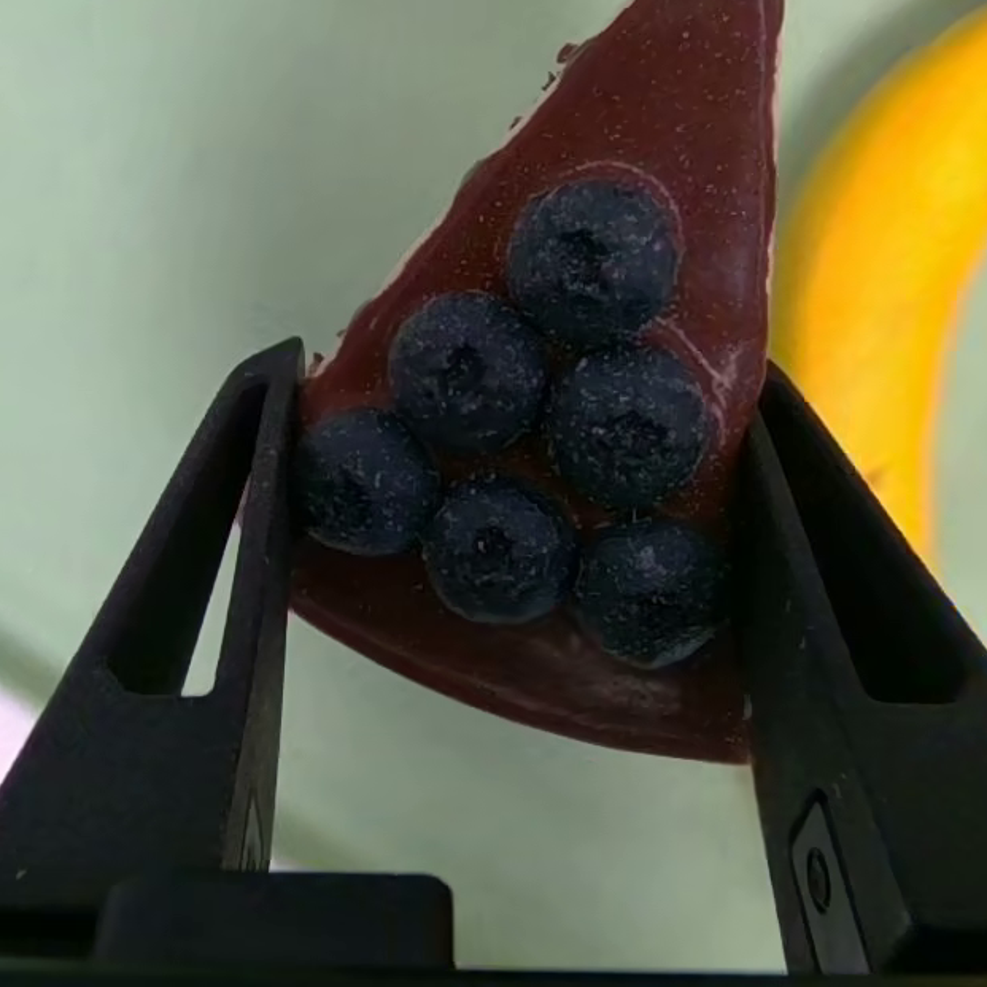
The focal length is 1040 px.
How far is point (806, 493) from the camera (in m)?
0.111
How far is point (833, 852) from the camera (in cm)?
8.2
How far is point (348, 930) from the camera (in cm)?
6.4
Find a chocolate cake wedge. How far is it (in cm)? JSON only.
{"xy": [588, 401], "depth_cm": 11.0}
